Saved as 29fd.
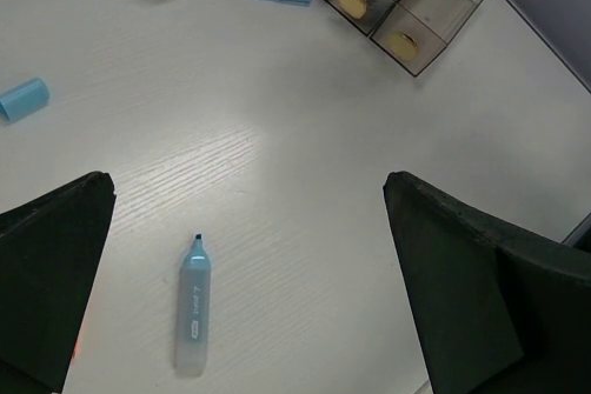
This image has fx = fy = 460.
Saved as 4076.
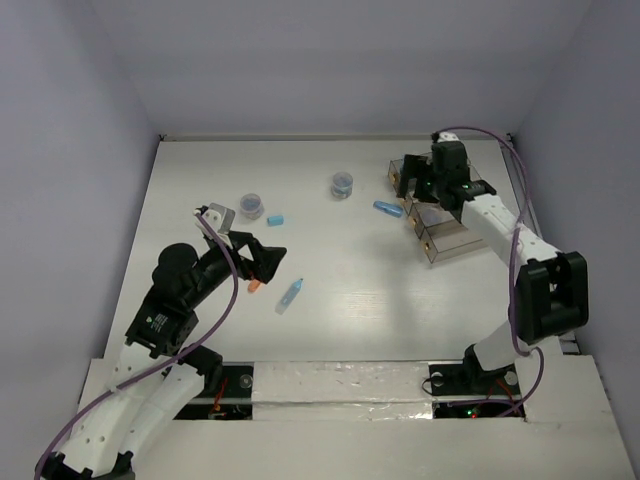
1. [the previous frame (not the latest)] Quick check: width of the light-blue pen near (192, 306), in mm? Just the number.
25
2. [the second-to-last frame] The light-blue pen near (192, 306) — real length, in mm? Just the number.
106
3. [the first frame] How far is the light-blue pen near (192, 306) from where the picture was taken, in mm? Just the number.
355
